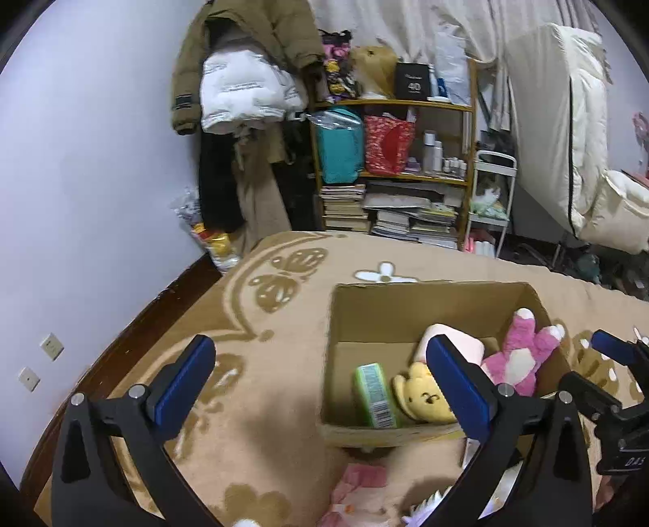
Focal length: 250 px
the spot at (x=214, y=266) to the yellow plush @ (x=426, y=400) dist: 52.2 inches
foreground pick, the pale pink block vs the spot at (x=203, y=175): the pale pink block
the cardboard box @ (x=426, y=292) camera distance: 9.8 inches
